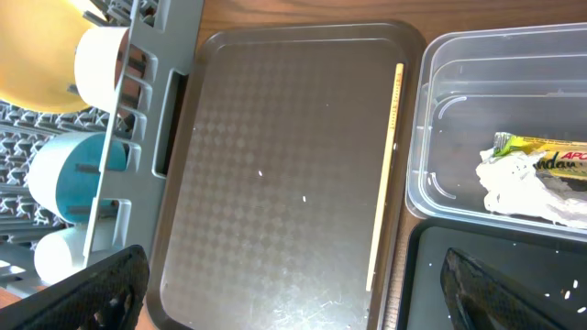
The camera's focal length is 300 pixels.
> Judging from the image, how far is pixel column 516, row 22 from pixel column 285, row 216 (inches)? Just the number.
12.0
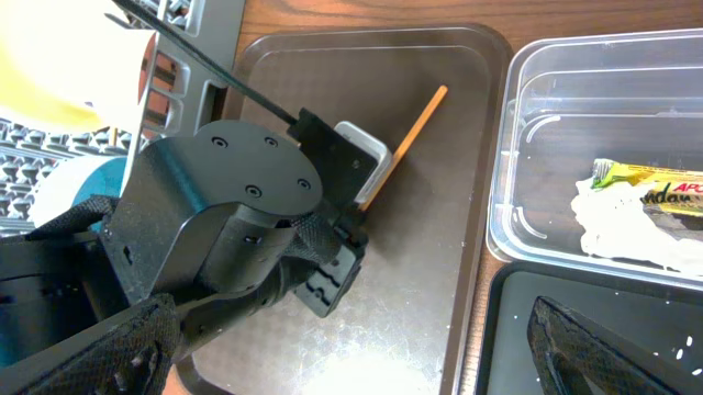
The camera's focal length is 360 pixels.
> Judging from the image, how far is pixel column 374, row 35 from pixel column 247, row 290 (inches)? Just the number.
11.8
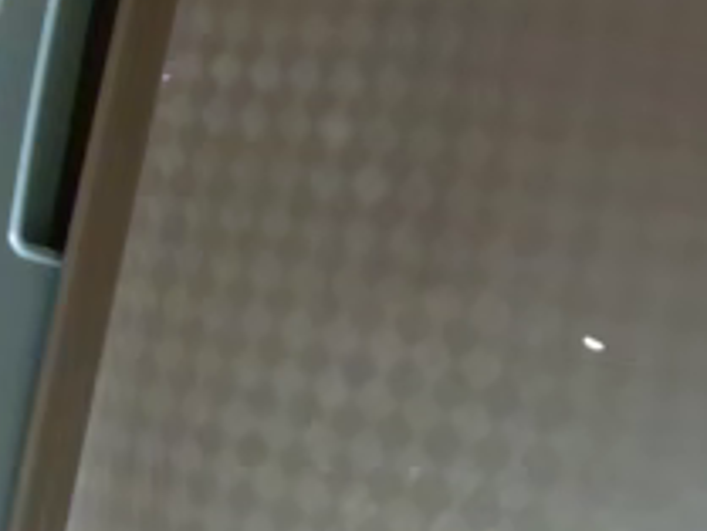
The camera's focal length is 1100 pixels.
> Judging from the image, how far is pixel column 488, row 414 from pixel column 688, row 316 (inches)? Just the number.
2.8
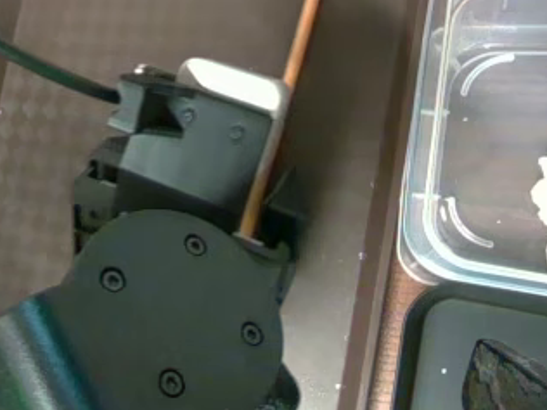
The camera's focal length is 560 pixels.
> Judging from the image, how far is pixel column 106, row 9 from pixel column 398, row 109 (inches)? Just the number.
8.2
